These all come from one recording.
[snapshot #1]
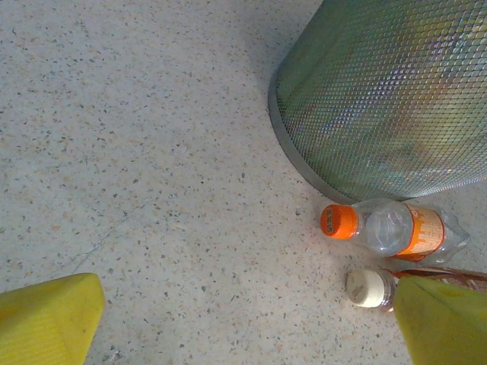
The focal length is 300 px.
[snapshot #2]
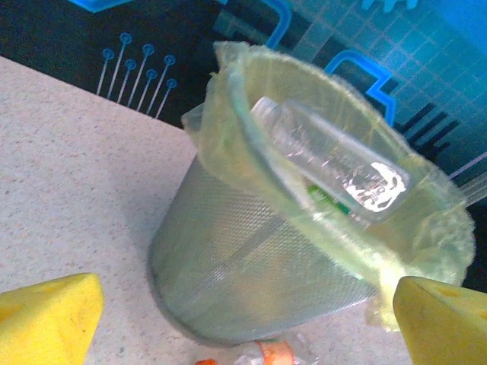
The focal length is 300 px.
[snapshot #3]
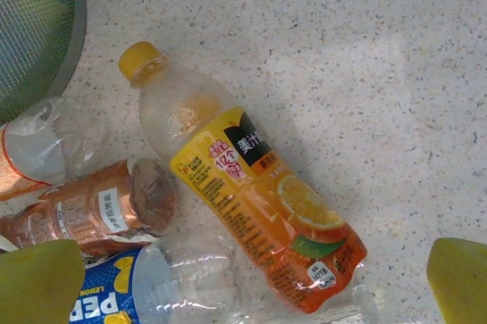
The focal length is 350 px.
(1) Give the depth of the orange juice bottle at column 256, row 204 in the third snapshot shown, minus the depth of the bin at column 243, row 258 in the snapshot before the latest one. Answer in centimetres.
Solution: -3.8 cm.
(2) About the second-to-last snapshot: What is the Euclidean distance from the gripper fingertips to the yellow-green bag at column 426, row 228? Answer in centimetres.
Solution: 26.5 cm.
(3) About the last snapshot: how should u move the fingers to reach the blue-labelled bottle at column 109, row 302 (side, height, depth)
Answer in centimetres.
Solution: Left 8.7 cm, down 11.9 cm, forward 7.5 cm.
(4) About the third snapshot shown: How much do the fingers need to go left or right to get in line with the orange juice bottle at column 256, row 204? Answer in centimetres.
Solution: Right 0.3 cm.
